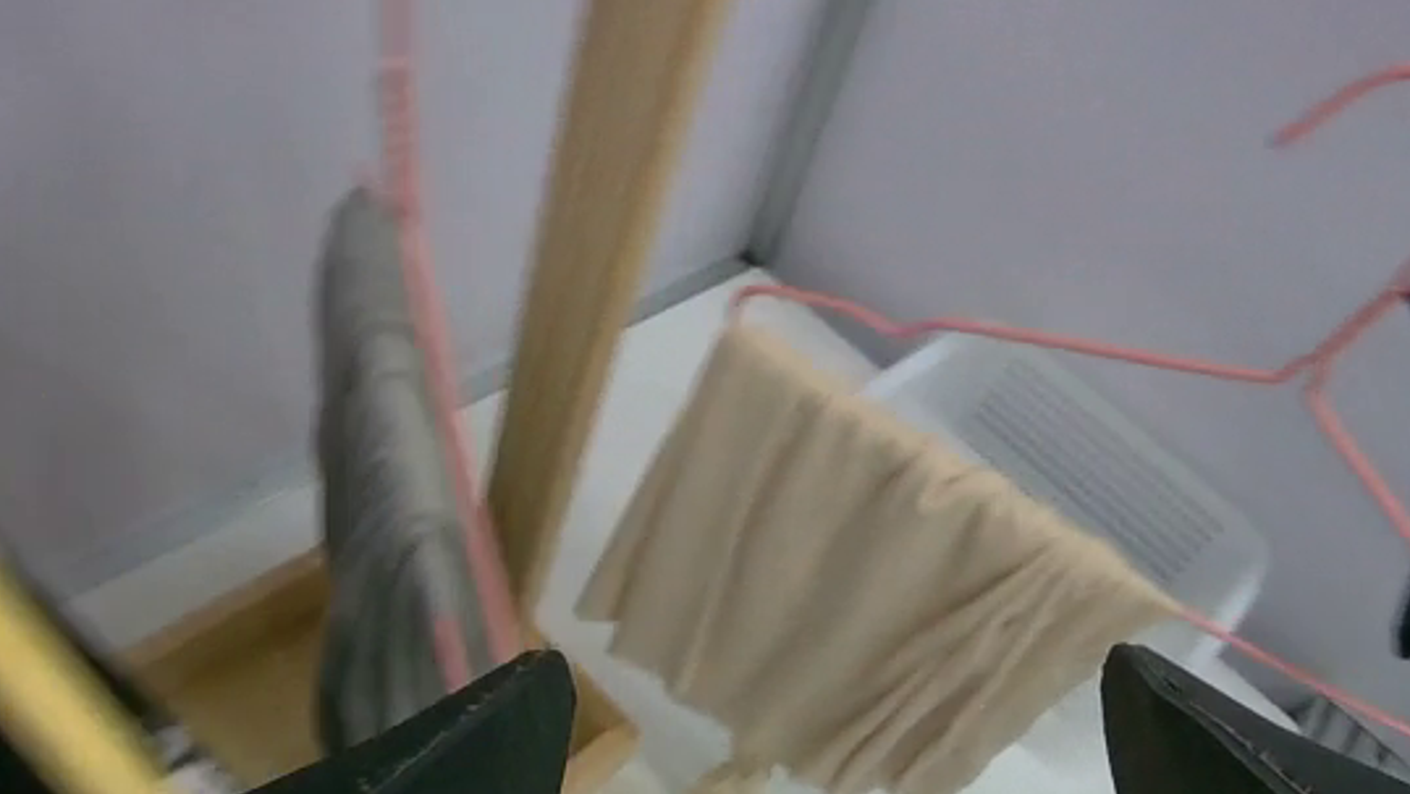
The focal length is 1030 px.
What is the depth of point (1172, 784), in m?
0.11
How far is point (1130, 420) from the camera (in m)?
0.96
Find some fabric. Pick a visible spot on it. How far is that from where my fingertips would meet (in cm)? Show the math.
Where the fingertips would meet: pixel (832, 670), depth ≈ 14.9 cm
Fabric: pixel (845, 590), depth ≈ 49.7 cm
Ahead = object depth − fingertip depth = 49.7 − 14.9 = 34.8 cm
Right of the fingertips ≈ 0.8 cm
Down from the fingertips ≈ 0.6 cm
Distance = √(ahead² + right² + down²) = √(34.8² + 0.8² + 0.6²) = 34.8 cm
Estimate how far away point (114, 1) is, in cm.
46.1
